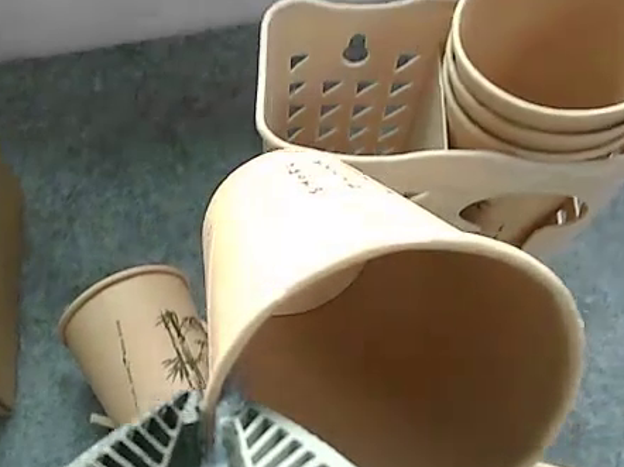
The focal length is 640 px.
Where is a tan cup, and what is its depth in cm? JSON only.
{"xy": [134, 330], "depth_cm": 30.2}
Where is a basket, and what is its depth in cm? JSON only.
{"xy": [370, 109], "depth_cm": 30.8}
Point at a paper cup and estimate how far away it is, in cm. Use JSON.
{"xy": [564, 52], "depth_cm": 25.9}
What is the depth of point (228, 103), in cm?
44.1
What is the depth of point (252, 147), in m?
0.425
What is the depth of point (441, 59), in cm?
27.6
